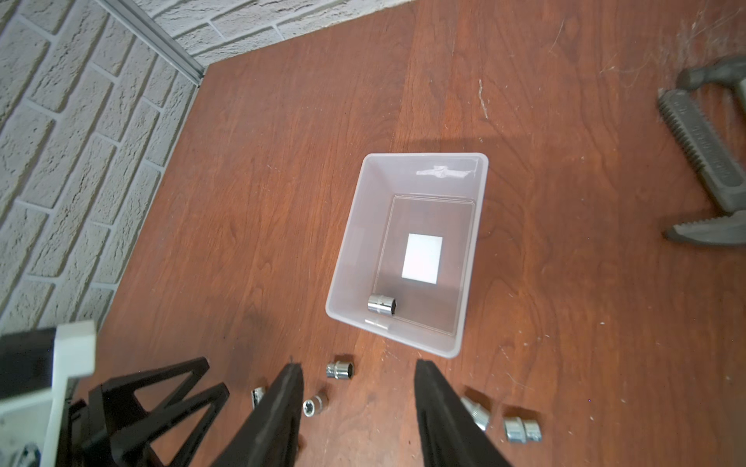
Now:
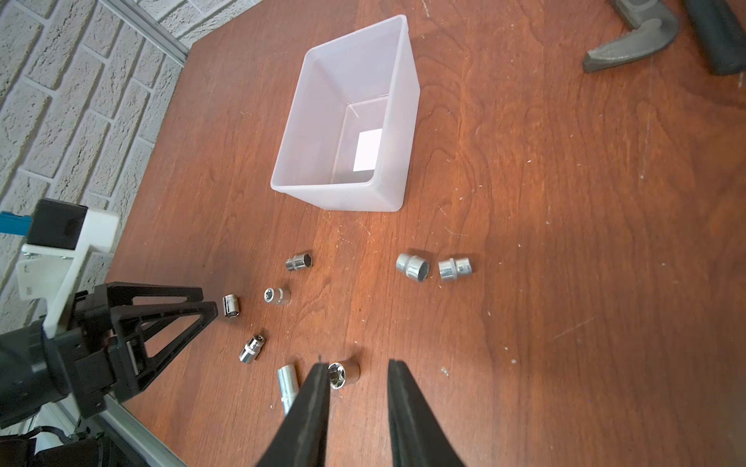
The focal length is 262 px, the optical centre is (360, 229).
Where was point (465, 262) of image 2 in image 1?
[535, 427]
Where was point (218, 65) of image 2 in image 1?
[240, 100]
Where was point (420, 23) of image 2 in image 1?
[477, 123]
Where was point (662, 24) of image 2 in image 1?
out of view
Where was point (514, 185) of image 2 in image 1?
[585, 346]
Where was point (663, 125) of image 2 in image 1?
out of view
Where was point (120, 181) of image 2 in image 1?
[123, 208]
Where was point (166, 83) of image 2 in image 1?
[176, 101]
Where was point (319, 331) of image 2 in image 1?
[363, 455]
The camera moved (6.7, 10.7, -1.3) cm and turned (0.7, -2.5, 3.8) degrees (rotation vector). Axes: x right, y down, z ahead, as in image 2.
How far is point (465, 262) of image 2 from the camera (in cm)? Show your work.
In image 1: (535, 427)
Lens distortion: small, but non-square pixels can throw off triangulation
Depth by eye: about 19.6 cm
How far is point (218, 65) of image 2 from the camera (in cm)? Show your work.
In image 1: (240, 100)
Lens distortion: small, but non-square pixels can throw off triangulation
Depth by eye: about 57.1 cm
